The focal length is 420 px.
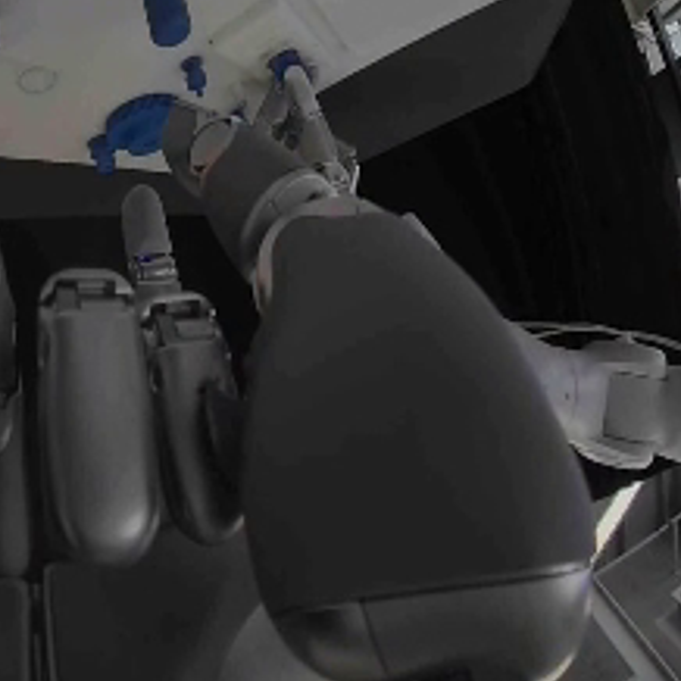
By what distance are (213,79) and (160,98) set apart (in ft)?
0.136

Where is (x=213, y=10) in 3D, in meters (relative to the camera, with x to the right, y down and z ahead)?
(-0.067, -0.148, 0.196)

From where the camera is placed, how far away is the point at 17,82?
0.537 feet

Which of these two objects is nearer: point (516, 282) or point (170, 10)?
point (170, 10)

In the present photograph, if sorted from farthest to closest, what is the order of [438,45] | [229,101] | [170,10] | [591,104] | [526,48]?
1. [591,104]
2. [526,48]
3. [438,45]
4. [229,101]
5. [170,10]

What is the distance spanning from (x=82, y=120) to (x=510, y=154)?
53.98 inches

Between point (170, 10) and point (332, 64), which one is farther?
point (332, 64)

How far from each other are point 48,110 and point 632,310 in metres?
1.602

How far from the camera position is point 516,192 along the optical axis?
1324 mm

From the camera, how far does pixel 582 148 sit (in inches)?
49.64

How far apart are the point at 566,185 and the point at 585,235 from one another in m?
0.147

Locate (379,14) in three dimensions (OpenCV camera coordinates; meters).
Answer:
(0.034, -0.181, 0.259)

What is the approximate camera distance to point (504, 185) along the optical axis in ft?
4.343

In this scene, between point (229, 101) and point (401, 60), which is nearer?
point (229, 101)

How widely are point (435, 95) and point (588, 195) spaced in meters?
1.040

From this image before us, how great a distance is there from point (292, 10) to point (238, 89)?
0.091 m

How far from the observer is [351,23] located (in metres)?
0.255

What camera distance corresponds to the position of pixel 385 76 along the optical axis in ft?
1.316

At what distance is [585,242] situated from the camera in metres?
1.304

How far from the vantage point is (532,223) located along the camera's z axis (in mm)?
1333

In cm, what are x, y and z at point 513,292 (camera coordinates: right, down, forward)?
(57.4, -11.4, 134.0)

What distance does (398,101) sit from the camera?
1.642 feet

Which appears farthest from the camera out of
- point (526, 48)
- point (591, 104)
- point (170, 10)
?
point (591, 104)
